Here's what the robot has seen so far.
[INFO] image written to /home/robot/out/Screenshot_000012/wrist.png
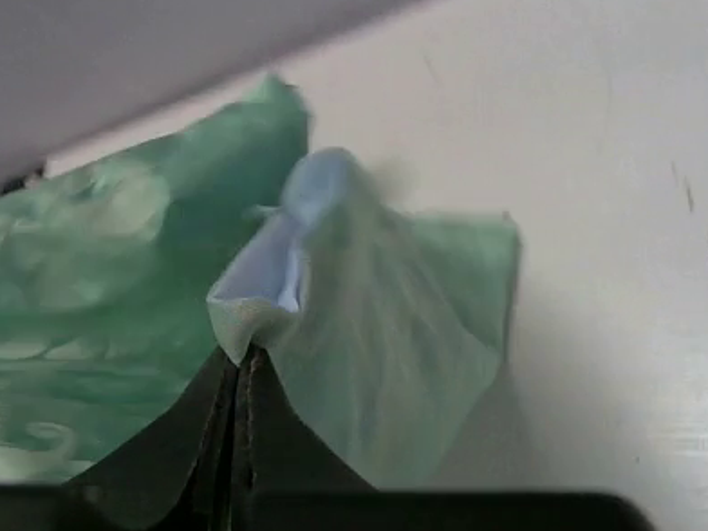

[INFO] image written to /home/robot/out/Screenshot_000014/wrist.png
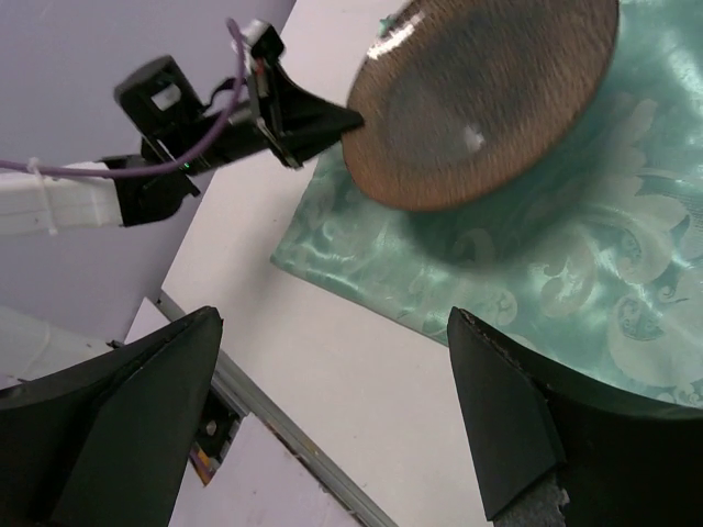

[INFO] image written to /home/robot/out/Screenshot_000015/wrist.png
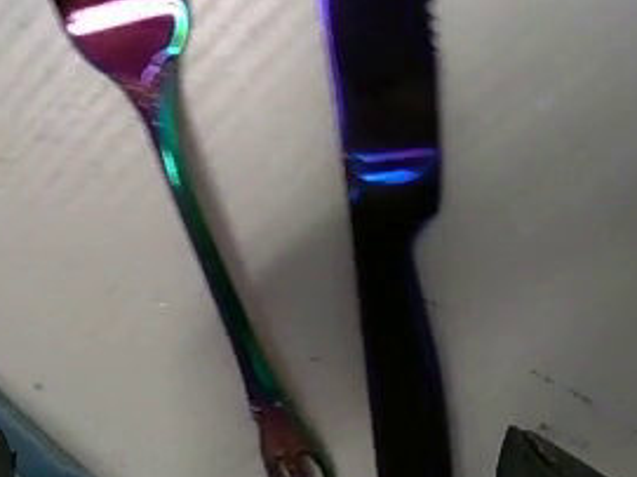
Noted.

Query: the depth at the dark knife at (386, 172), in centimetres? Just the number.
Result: 18.5
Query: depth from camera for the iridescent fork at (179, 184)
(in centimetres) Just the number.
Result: 19.4
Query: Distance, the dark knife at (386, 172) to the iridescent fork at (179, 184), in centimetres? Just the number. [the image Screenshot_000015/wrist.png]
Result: 4.3
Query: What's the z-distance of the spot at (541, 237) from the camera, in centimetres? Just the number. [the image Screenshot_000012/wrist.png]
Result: 48.0
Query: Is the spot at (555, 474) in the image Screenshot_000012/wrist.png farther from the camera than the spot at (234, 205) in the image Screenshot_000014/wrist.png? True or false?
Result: false
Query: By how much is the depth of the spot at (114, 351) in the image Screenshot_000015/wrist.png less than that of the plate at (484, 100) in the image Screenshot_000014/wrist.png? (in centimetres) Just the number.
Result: 14.5
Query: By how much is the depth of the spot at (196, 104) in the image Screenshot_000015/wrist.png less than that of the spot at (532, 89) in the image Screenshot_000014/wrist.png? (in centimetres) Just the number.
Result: 13.3
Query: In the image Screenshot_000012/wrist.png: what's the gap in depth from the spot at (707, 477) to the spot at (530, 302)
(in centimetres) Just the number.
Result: 8.6
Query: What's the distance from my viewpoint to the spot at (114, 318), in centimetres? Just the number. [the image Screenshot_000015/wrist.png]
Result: 20.8
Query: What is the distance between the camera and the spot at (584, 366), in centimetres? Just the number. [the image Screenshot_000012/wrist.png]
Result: 43.4
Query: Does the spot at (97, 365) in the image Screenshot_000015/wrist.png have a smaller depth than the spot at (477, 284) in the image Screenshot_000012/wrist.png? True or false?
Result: true
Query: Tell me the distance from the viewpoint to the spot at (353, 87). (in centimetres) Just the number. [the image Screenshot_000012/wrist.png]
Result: 62.6
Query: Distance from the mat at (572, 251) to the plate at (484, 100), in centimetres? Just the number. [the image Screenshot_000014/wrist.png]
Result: 14.6
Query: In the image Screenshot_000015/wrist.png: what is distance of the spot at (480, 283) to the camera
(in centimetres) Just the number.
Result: 19.1
